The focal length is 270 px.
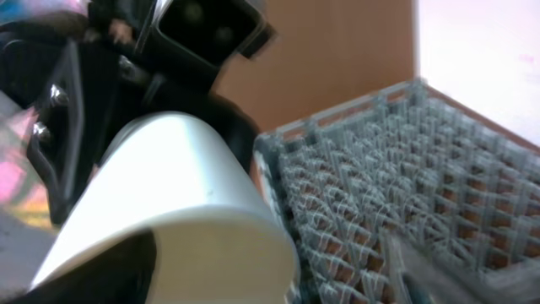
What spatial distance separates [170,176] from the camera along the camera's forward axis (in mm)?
86

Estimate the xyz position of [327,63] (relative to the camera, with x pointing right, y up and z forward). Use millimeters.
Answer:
(183, 264, 831)

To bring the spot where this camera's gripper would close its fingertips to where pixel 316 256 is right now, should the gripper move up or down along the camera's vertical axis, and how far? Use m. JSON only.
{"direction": "down", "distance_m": 0.156}

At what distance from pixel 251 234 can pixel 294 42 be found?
783 millimetres

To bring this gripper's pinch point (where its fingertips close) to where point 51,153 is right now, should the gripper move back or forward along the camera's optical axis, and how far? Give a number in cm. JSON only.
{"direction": "forward", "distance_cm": 2.6}

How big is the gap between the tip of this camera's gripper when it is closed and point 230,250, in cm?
1.4

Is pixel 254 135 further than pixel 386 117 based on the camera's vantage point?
No

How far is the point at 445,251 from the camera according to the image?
1.399ft

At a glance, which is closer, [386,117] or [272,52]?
[386,117]

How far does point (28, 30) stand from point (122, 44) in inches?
3.48

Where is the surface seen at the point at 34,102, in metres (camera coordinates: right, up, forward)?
(-0.177, 0.037, 0.206)

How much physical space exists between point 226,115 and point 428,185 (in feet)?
1.643

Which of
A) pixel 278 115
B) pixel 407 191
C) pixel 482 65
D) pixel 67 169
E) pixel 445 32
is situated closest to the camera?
pixel 67 169

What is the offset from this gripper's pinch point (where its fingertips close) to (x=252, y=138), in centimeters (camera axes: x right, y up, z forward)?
(-0.9, 4.3, 7.9)

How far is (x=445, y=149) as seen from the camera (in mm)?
579

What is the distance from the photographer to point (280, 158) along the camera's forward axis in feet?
2.402

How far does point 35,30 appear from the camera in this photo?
185mm

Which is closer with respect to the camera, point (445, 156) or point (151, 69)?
point (151, 69)

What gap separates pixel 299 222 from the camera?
0.562 m

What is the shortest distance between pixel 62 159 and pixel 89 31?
0.469 ft

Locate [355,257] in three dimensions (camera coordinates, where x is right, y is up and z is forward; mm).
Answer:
(152, -184, 472)

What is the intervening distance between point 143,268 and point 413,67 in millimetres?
975

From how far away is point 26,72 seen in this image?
0.635ft

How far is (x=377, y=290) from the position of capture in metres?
0.419

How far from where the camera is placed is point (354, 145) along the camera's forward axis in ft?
2.265

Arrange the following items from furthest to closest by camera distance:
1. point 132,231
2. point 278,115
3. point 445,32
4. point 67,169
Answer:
1. point 278,115
2. point 445,32
3. point 67,169
4. point 132,231

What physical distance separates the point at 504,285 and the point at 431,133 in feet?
1.271
